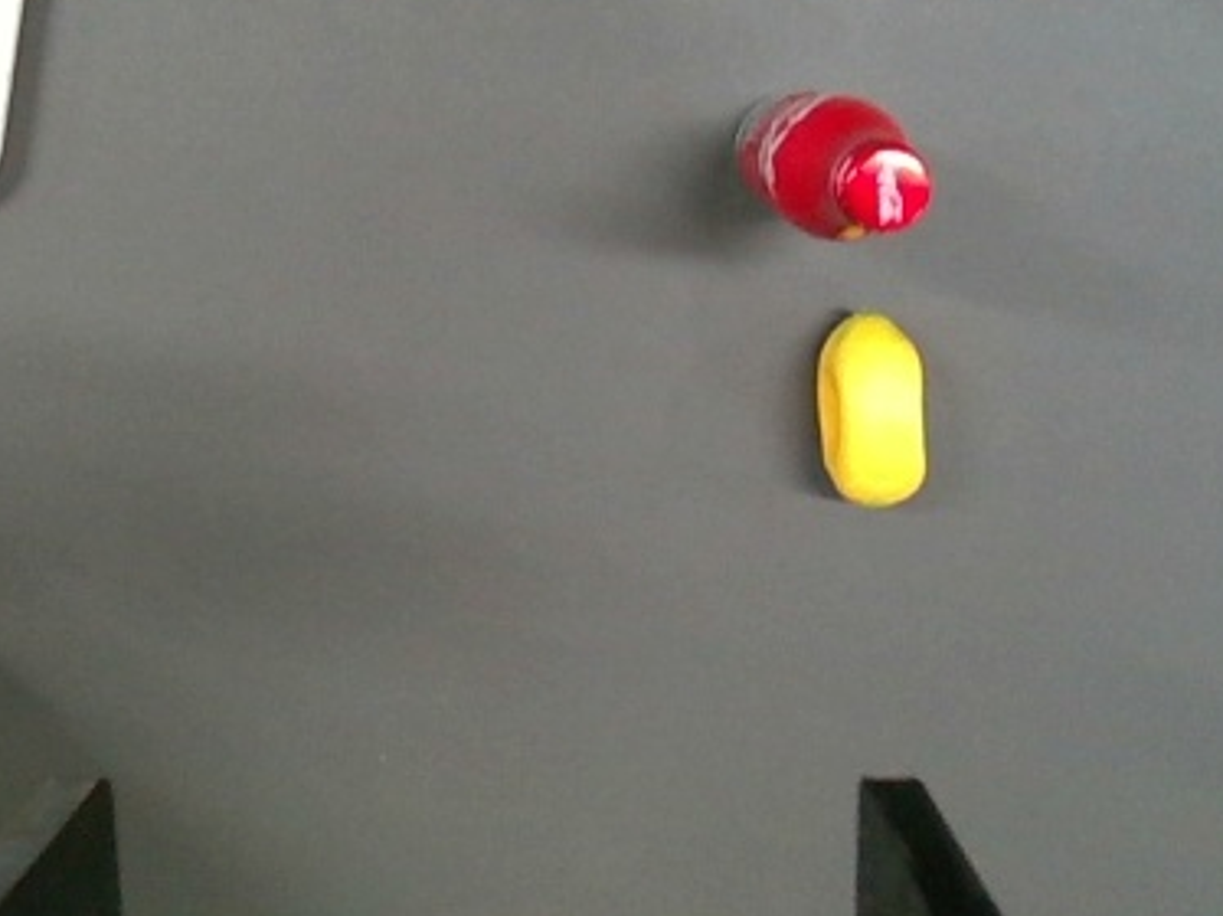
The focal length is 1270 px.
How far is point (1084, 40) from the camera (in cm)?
53.3
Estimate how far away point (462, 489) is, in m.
0.585
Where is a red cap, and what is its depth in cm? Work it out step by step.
Pixel: (881, 181)
Edges: (835, 188), (930, 188)
Size in the image = 930 - 835 = 95 px
Physical size ≈ 2.8 cm
Distance = focal length × physical size / size in the image = 1270 × 2.8 / 95 = 37.4 cm
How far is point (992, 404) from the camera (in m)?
0.570
